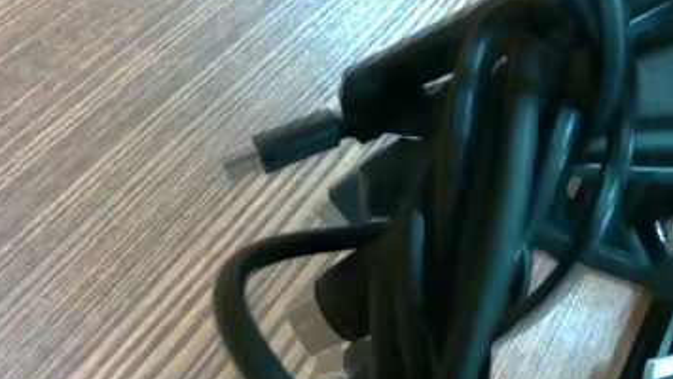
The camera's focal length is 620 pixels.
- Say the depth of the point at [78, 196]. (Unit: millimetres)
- 236mm
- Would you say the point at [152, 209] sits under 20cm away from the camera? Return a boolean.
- false
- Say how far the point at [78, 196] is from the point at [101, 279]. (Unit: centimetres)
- 3.1cm
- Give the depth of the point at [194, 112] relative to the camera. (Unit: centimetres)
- 25.7cm
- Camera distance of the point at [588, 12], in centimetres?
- 9.2cm
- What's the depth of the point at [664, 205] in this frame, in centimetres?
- 11.4cm
